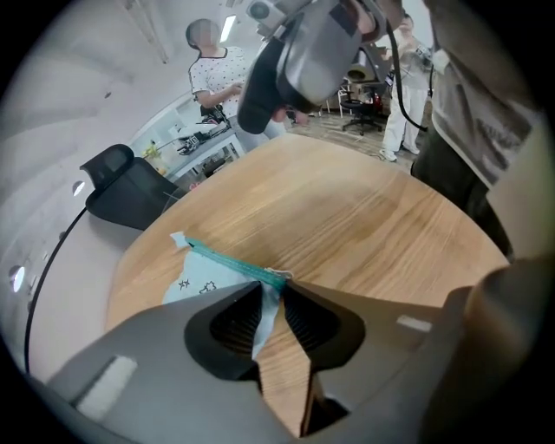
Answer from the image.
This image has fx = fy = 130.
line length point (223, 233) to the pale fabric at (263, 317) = 13cm.
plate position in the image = Not in this picture.
